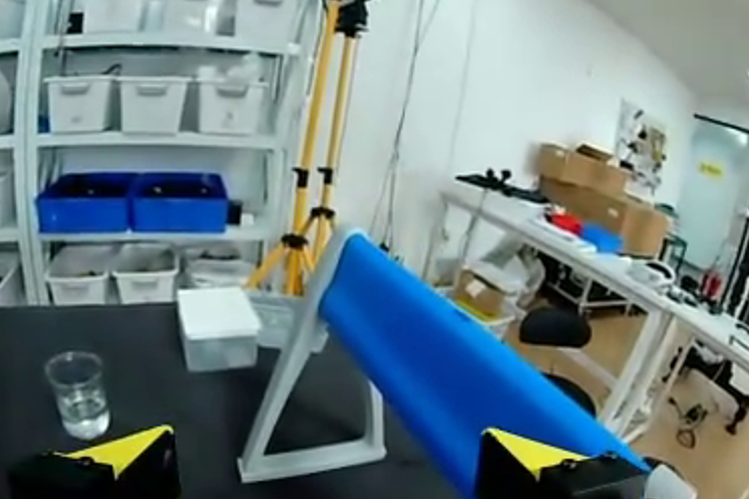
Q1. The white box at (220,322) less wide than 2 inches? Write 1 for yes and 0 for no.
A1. 0

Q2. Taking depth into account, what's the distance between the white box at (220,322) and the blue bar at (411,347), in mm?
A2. 388 millimeters

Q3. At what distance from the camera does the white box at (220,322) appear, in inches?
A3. 22.4 inches

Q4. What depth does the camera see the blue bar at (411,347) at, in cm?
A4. 23.5 centimeters

